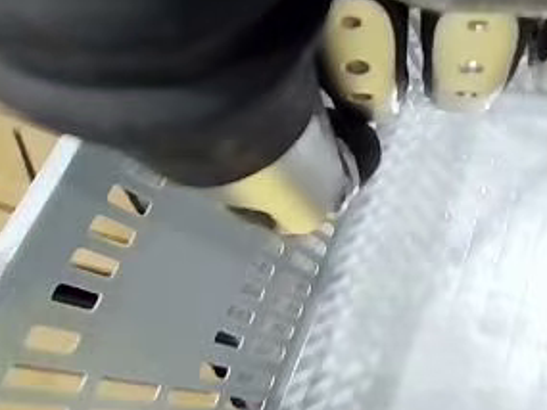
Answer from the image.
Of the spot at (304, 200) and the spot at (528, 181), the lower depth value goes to the spot at (304, 200).
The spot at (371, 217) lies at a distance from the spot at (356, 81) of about 276 mm.
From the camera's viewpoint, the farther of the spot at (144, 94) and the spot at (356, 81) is the spot at (356, 81).
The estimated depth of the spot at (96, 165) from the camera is 240 mm.
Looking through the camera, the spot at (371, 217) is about 368 mm away.
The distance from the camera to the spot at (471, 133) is 346 mm.
